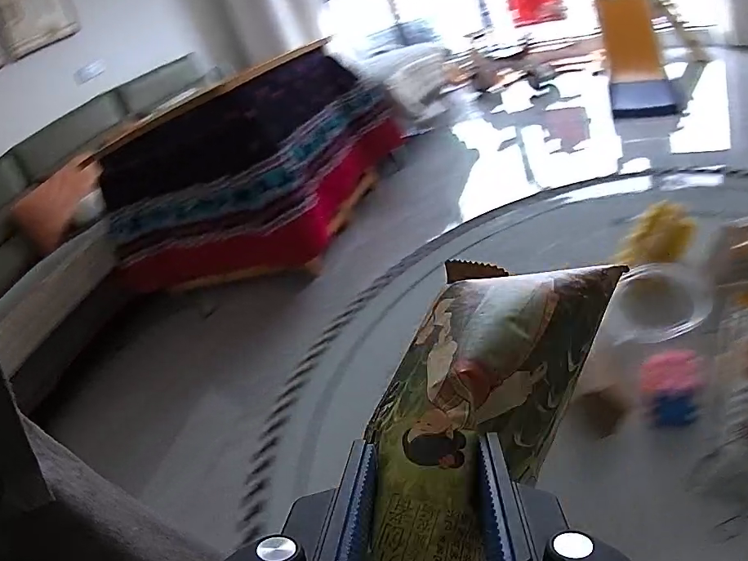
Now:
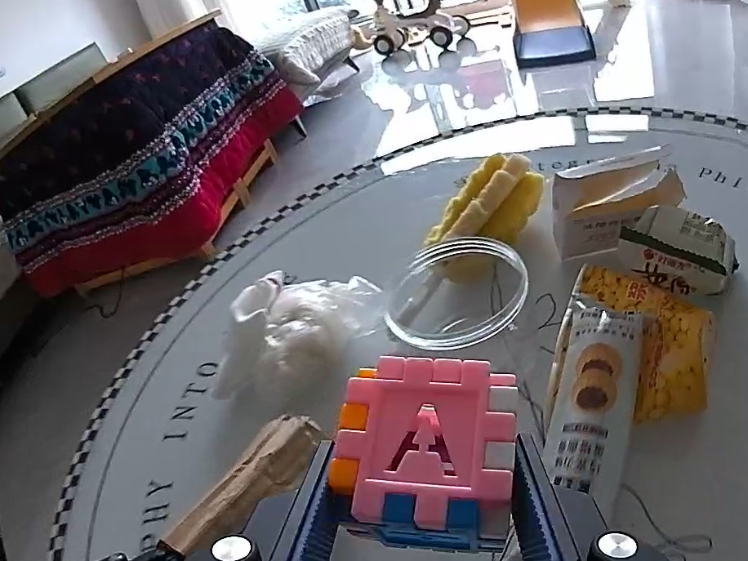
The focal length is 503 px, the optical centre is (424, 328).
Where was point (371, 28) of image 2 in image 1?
[465, 66]
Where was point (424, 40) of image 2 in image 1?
[514, 82]
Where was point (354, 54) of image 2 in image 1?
[446, 91]
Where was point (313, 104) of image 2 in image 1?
[410, 136]
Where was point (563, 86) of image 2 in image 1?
[644, 137]
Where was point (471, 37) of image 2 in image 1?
[555, 83]
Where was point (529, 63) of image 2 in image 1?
[618, 113]
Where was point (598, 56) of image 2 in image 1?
[678, 110]
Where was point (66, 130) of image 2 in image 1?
[185, 134]
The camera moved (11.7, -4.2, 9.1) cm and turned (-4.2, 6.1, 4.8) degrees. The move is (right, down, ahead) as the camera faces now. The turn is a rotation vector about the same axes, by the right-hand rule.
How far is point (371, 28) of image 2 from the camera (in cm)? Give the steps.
Match in image 1: (465, 66)
Lens distortion: too large to triangulate
Estimated depth ≈ 260.8 cm
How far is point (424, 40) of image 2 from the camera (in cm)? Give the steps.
Match in image 1: (514, 82)
Lens distortion: too large to triangulate
Estimated depth ≈ 257.8 cm
